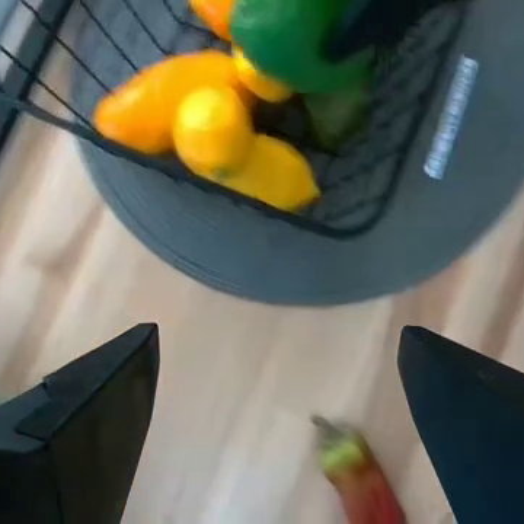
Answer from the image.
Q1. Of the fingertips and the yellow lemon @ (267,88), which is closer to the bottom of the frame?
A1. the fingertips

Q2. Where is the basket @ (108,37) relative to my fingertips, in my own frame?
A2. left: 12.0 cm, up: 9.9 cm and forward: 31.1 cm

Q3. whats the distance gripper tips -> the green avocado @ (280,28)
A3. 20.0 cm

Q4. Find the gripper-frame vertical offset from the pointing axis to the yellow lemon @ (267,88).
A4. up: 6.0 cm

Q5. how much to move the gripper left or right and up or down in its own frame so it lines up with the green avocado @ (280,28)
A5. right: 0.7 cm and up: 8.9 cm

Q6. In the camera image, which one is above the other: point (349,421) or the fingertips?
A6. the fingertips

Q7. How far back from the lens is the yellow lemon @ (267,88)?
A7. 29.8 cm

